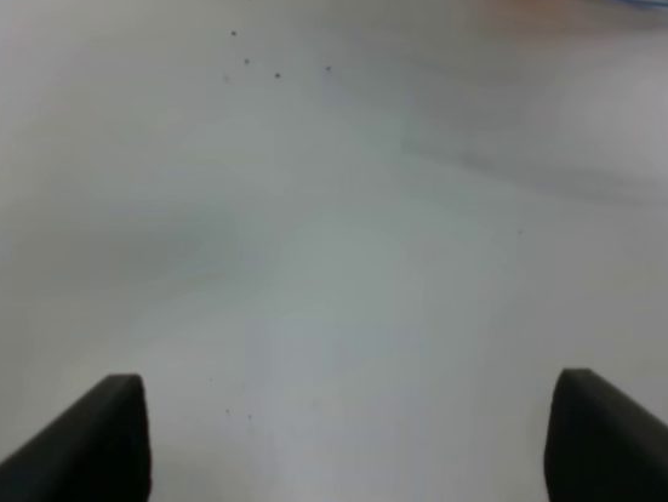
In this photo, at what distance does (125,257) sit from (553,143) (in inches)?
10.69

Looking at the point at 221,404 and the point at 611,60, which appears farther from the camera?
the point at 611,60

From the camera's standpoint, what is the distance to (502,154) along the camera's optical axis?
46.2cm

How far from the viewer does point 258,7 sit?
19.77 inches

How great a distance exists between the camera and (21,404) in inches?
14.20

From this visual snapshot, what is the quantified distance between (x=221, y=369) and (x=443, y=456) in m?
0.12

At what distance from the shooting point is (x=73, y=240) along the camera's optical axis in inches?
16.23

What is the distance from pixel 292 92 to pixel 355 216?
0.10m

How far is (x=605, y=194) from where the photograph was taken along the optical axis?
45.0cm

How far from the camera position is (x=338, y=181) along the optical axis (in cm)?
44.3

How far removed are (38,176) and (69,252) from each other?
56mm

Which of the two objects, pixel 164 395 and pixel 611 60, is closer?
pixel 164 395

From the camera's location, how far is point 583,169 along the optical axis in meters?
0.46

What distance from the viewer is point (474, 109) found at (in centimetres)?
47.9

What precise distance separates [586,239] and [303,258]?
0.17 meters

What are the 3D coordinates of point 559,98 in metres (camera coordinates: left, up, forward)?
(-0.149, 0.100, 0.489)

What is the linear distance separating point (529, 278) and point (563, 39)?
0.642ft

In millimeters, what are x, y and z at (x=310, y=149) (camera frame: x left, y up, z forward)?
(14, 63, 454)

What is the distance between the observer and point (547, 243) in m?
0.43

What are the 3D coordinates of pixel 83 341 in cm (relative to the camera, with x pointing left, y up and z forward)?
(12.9, -4.7, 38.1)
